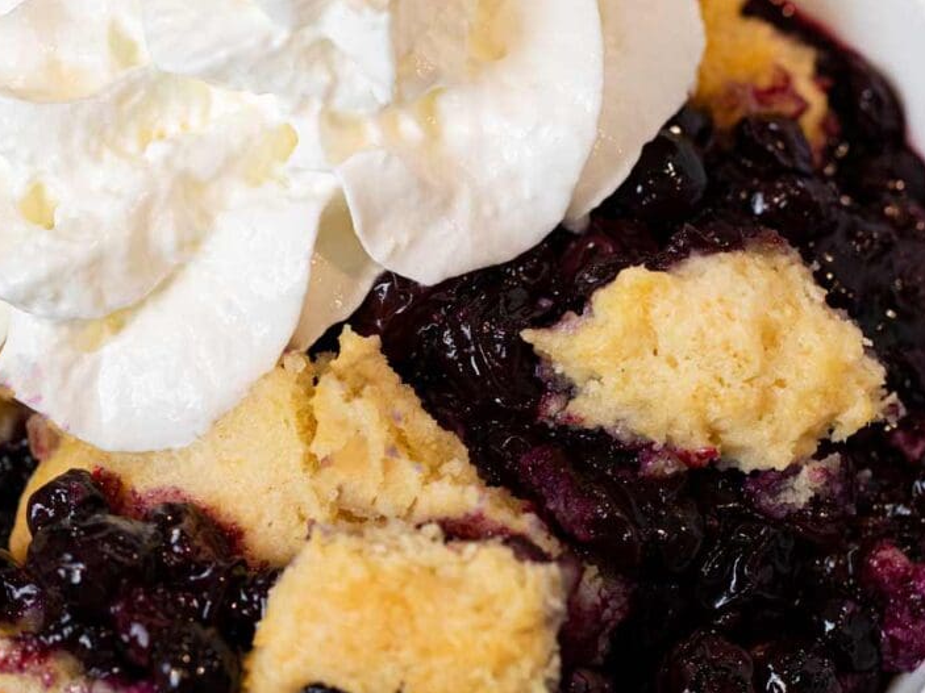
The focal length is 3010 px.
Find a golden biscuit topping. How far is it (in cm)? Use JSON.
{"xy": [719, 360], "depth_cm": 34.2}
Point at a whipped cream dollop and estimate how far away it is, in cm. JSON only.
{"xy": [283, 82], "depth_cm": 34.2}
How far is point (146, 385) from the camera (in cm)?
34.4
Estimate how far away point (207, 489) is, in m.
0.344
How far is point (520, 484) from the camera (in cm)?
34.3
